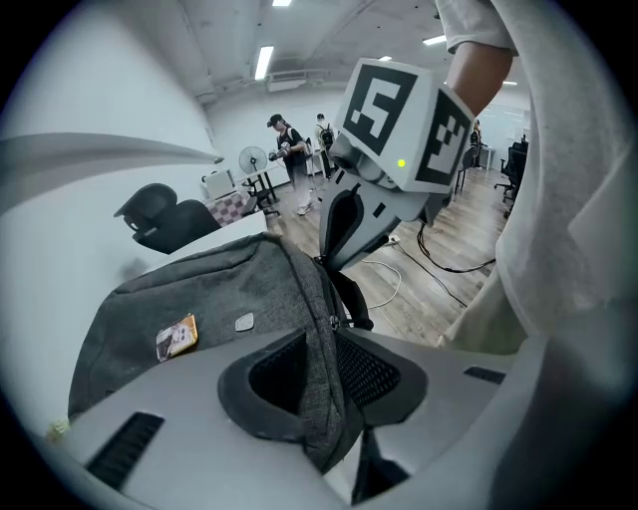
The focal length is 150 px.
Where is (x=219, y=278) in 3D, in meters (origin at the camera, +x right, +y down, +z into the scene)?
(-0.145, 0.034, 0.196)

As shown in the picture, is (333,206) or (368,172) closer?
(368,172)

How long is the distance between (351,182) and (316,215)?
2.112m

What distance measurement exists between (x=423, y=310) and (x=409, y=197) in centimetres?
100.9

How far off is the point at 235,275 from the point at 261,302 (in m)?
0.072

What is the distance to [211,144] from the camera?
2497mm

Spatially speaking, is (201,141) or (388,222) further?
(201,141)

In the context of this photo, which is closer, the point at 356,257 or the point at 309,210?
the point at 356,257

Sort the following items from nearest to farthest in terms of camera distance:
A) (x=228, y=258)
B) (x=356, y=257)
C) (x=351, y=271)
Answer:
1. (x=356, y=257)
2. (x=228, y=258)
3. (x=351, y=271)

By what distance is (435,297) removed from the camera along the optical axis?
850 millimetres

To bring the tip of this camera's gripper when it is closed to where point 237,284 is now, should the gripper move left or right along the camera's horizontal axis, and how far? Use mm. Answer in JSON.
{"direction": "left", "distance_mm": 117}

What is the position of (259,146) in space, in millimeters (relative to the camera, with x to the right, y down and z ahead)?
(-1607, -2935, 3393)

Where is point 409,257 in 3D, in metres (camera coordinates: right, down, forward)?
(0.764, 0.019, 1.169)

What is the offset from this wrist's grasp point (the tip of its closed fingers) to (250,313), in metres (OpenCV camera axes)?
(-0.083, 0.010, 0.040)

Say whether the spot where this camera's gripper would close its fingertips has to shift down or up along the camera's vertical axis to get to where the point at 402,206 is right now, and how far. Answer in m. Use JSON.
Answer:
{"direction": "up", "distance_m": 0.090}

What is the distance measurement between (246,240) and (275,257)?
0.071 meters

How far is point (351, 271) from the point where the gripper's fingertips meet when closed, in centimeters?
113.0

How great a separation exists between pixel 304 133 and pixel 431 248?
456.9 cm

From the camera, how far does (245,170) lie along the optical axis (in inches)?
134.75

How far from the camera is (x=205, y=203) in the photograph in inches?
55.43

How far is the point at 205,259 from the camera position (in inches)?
8.44

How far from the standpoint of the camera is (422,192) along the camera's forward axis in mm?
88

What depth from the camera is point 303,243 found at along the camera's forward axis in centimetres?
168.7

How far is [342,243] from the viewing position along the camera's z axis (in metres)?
0.156

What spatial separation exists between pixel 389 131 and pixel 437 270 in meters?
1.298

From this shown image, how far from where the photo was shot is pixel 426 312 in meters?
0.799

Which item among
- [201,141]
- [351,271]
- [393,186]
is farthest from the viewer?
[201,141]
